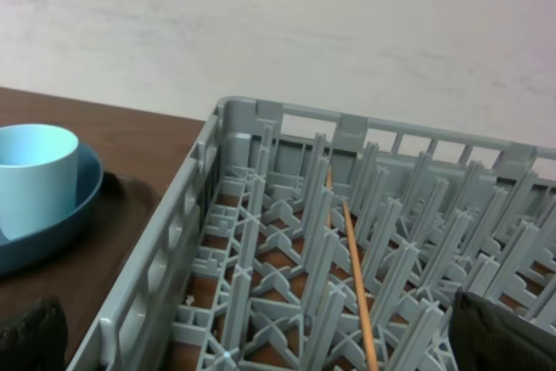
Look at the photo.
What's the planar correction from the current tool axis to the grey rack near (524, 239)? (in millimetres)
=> Right by 220 millimetres / down by 100 millimetres.
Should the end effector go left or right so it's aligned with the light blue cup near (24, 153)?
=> Left.
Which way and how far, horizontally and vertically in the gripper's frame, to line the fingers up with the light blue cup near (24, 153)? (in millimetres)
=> Left by 194 millimetres / down by 46 millimetres.
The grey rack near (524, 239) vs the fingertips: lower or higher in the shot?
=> Higher.
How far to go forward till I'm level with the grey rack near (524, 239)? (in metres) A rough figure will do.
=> 0.20 metres.
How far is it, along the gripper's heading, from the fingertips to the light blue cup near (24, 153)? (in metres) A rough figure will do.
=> 0.24 metres.
